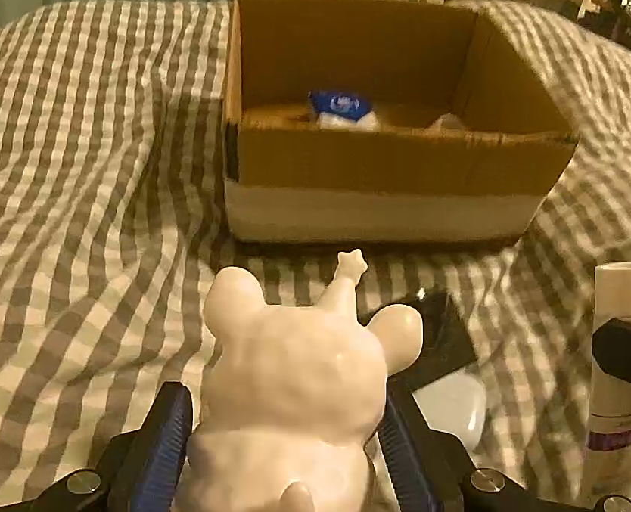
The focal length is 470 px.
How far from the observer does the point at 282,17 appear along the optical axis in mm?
348

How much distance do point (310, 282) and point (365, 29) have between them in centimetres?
22.9

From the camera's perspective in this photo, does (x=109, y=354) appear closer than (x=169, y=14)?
Yes

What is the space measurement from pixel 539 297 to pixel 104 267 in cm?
27.6

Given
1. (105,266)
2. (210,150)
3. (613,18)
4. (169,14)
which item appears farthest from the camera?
(613,18)

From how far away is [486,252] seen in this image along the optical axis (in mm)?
322

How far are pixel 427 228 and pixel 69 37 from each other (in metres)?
0.351

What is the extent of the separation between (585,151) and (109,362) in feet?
1.330

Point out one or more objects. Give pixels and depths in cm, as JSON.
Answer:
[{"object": "cardboard box", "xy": [377, 181], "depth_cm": 25.7}, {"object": "white figurine", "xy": [293, 423], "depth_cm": 9.1}]

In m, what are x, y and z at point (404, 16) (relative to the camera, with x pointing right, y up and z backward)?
(0.079, 0.206, -0.358)

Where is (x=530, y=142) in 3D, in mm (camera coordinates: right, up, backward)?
(125, 66, -244)

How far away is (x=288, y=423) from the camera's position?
9.1cm

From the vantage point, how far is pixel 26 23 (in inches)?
13.79

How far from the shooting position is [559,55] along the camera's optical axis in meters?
0.434

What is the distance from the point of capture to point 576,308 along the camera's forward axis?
0.889 feet

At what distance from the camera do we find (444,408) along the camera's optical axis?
0.218 meters

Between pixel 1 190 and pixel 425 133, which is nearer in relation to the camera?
pixel 425 133

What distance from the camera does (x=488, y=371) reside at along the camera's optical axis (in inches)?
10.02
